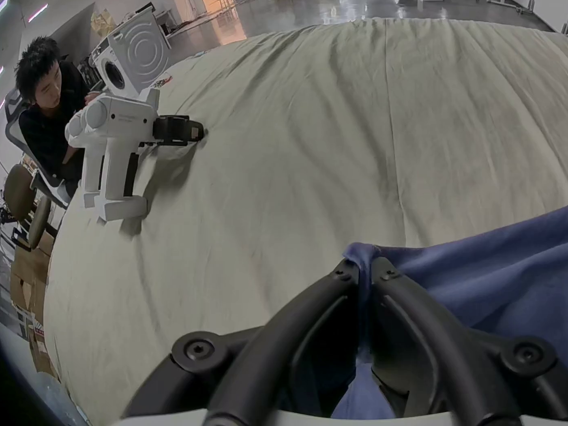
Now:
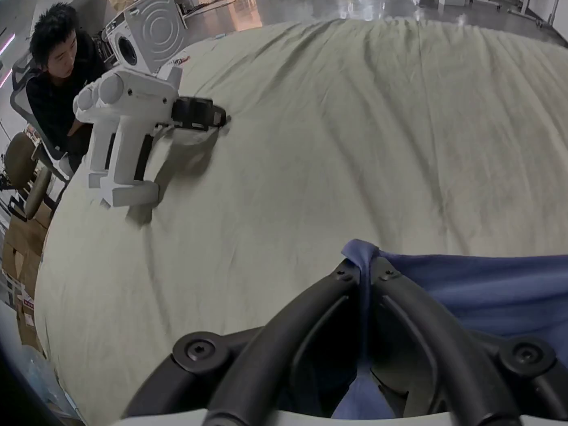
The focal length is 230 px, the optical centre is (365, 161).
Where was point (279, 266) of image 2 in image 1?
[247, 261]
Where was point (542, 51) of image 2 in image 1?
[514, 35]
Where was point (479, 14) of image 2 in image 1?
[459, 7]
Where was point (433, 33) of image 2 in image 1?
[400, 30]
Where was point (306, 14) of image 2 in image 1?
[288, 23]
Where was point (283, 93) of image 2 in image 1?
[253, 103]
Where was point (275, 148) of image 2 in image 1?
[244, 155]
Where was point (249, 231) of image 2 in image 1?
[221, 231]
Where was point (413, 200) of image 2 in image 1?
[369, 191]
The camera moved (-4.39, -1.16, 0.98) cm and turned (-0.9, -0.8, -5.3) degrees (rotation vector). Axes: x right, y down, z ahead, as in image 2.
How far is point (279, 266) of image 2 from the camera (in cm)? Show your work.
In image 1: (247, 261)
Lens distortion: too large to triangulate
Estimated depth ≈ 19.0 cm
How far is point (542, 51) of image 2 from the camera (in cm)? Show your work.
In image 1: (514, 35)
Lens distortion: too large to triangulate
Estimated depth ≈ 48.1 cm
